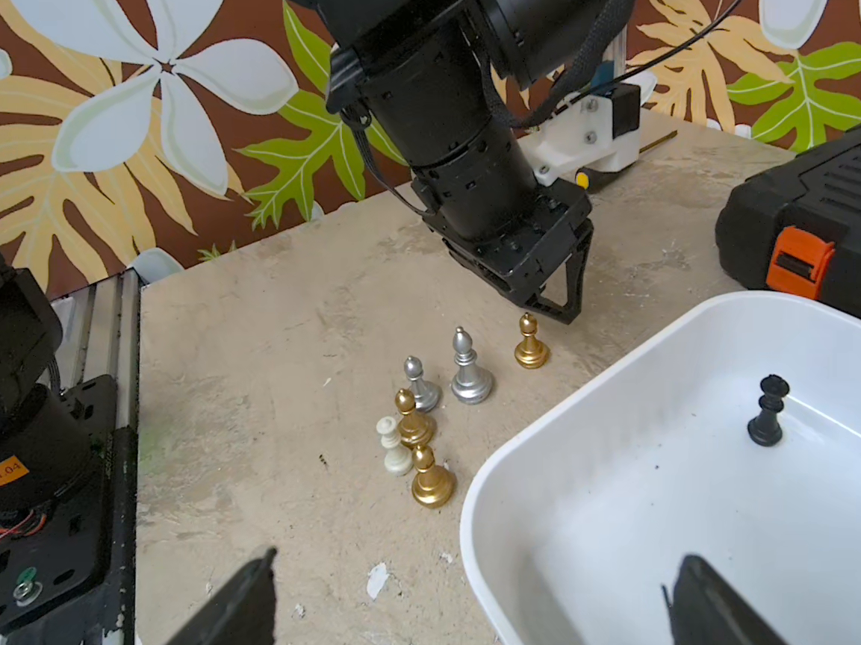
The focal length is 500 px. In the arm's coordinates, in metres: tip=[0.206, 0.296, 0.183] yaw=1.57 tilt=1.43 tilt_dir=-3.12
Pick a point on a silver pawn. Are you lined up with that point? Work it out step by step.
Silver pawn: pixel (426, 391)
Going straight down, the gripper lands: below the picture
Error right in the picture ~ -0.057 m
Error up in the picture ~ 0.216 m
Picture right, in the arm's axes = (cos(yaw), sin(yaw)) = (cos(1.57), sin(1.57)) = (0.001, 1.000)
Picture up, in the arm's axes = (-sin(yaw), cos(yaw)) = (-1.000, 0.001)
Move = error right * picture right + error up * picture up = -0.057 * (0.001, 1.000) + 0.216 * (-1.000, 0.001) = (-0.216, -0.057) m
New position = tip + move = (0.206, 0.296) + (-0.216, -0.057) = (-0.010, 0.239) m
Length of the move = sqrt((-0.216)**2 + (-0.057)**2) = 0.223 m
Lined up (within 0.02 m)? 0.223 >= 0.02, so no
